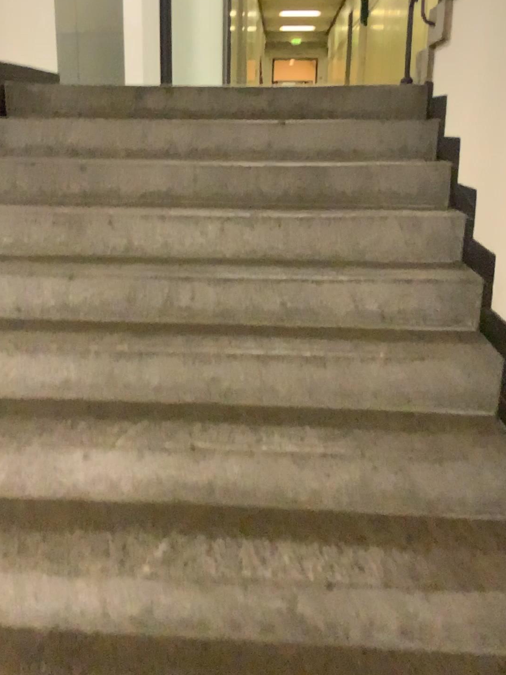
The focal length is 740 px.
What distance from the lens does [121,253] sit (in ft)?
8.65

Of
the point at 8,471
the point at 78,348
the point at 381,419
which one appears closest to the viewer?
the point at 8,471

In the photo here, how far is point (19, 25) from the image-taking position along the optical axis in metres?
3.56

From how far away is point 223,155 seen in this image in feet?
9.85

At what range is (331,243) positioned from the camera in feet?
8.60

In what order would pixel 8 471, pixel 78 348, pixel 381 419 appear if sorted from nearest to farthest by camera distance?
1. pixel 8 471
2. pixel 381 419
3. pixel 78 348

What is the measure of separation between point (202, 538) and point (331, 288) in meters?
0.98

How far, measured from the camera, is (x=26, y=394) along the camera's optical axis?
2088 millimetres

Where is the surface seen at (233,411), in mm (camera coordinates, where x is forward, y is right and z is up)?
(2119, -55, -211)

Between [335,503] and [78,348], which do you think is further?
[78,348]

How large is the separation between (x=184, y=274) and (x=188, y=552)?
1088 mm

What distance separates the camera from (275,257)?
2.63m

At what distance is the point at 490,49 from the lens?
2.25 metres

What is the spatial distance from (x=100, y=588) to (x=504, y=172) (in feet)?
5.09

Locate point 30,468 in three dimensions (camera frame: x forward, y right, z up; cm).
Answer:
(190, -57, -34)

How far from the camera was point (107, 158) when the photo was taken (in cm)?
294

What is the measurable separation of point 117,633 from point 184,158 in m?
1.87

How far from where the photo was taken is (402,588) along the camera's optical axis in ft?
5.41

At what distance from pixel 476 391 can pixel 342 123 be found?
154cm

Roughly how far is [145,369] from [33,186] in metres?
1.16

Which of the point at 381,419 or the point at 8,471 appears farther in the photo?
the point at 381,419

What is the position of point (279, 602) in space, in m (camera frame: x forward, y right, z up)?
(1.66, 0.06, -0.58)
